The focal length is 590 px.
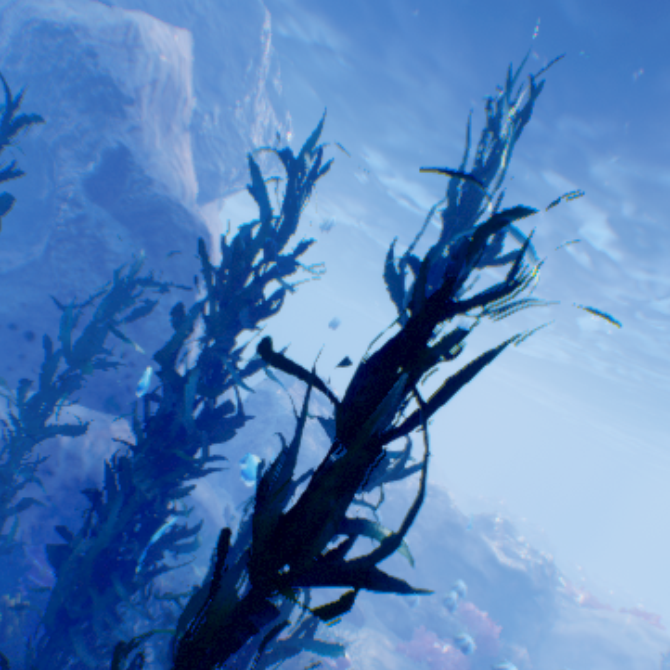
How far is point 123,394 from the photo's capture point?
11.4 meters

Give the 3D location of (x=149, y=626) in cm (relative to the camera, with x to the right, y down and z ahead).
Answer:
(-283, 444, 831)

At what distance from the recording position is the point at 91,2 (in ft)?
41.8

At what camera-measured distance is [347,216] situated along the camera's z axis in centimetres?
2958

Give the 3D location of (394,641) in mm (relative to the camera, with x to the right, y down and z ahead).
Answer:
(1455, 7544, 13522)

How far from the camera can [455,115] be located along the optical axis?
15.4 metres

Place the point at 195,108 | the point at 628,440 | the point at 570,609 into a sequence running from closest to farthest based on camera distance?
the point at 195,108 < the point at 570,609 < the point at 628,440

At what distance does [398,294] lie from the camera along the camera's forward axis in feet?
16.6

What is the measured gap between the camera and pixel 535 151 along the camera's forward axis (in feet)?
49.3

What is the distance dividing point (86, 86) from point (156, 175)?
1.93 meters

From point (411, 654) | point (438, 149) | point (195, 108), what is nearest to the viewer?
point (411, 654)

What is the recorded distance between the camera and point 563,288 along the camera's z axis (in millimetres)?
23368

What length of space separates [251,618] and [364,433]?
1.00 m

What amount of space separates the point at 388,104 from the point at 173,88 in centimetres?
677

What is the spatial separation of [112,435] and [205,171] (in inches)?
284

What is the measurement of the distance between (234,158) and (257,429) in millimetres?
6835

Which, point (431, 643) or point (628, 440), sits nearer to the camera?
point (431, 643)

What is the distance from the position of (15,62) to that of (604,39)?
10183mm

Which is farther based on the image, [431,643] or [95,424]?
[431,643]

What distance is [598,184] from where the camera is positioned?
14.9 metres

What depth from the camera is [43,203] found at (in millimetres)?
11801

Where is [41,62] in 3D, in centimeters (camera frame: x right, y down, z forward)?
(-520, -466, 1136)

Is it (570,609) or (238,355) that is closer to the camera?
(238,355)
